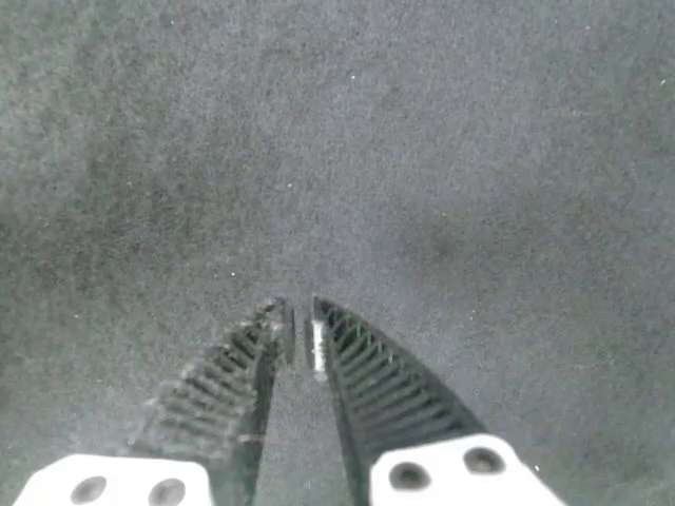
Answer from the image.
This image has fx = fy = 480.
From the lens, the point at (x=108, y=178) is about 16.4 cm away.
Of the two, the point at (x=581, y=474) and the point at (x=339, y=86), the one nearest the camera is the point at (x=339, y=86).
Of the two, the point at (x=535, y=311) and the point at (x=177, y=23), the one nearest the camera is the point at (x=177, y=23).
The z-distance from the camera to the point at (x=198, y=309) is 17.6 cm.
